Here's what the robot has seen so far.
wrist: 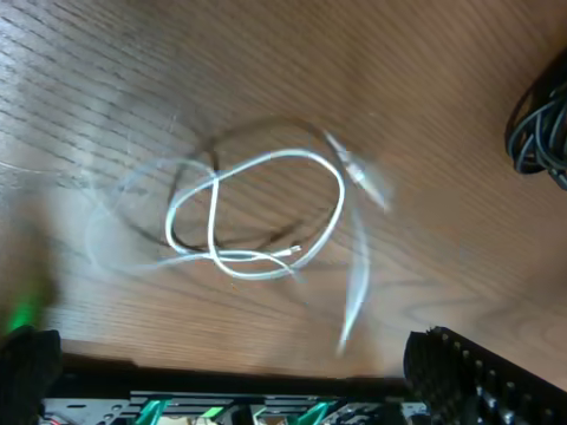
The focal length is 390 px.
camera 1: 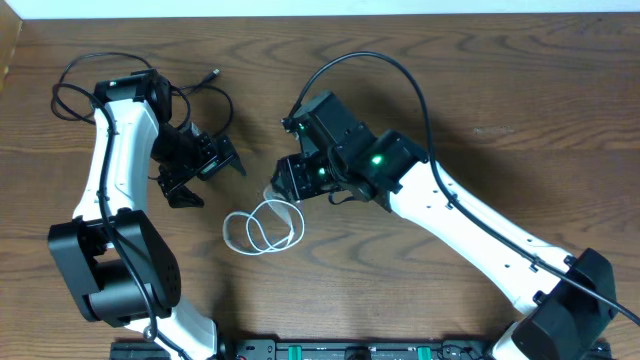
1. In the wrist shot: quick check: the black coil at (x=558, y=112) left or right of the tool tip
right
